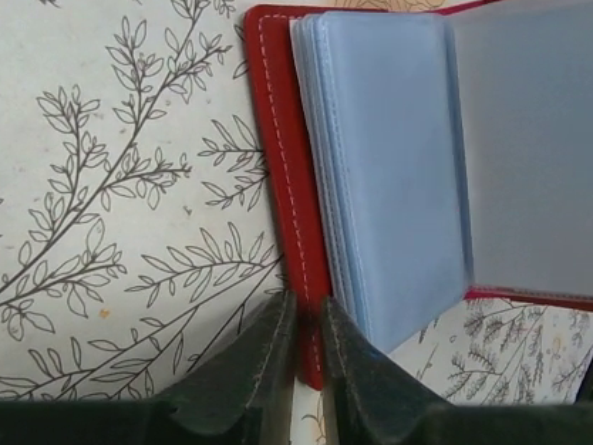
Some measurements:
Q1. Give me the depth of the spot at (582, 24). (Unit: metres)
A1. 0.144

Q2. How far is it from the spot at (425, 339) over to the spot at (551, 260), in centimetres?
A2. 5.4

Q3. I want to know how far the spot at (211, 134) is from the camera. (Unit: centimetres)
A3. 13.5

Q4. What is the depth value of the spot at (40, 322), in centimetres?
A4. 10.9

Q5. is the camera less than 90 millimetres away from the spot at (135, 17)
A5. No.

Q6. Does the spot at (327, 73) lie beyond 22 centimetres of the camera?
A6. No.

